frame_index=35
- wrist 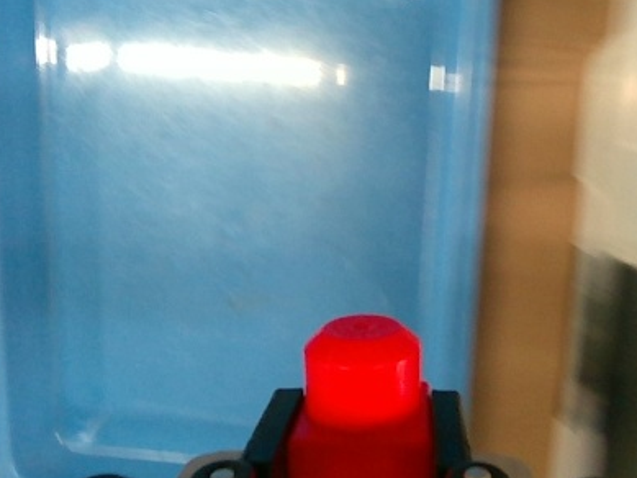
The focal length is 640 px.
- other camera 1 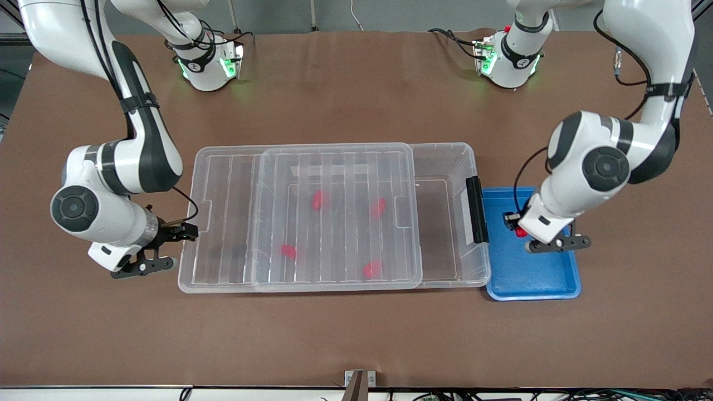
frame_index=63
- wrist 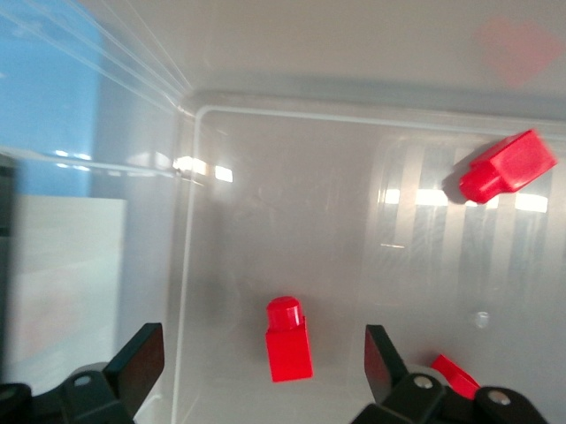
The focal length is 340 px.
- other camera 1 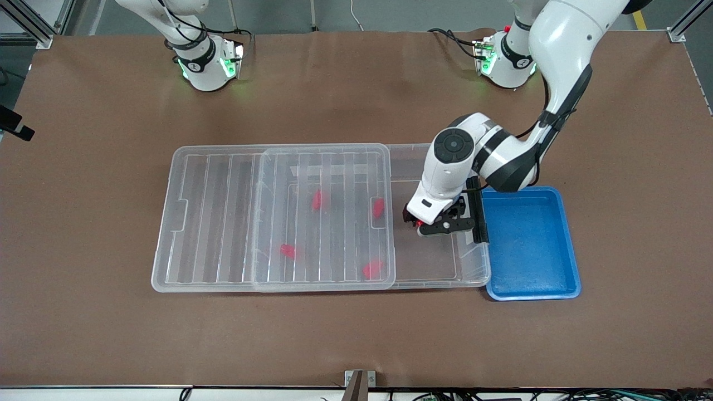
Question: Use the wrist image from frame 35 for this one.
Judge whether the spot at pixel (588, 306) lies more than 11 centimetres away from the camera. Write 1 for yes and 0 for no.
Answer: 1

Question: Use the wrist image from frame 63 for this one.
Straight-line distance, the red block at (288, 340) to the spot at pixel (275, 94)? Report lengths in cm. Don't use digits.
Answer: nineteen centimetres

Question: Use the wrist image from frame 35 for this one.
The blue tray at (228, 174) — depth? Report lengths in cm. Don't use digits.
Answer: thirty-five centimetres

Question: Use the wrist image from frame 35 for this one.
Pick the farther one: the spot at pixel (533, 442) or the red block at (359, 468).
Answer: the spot at pixel (533, 442)

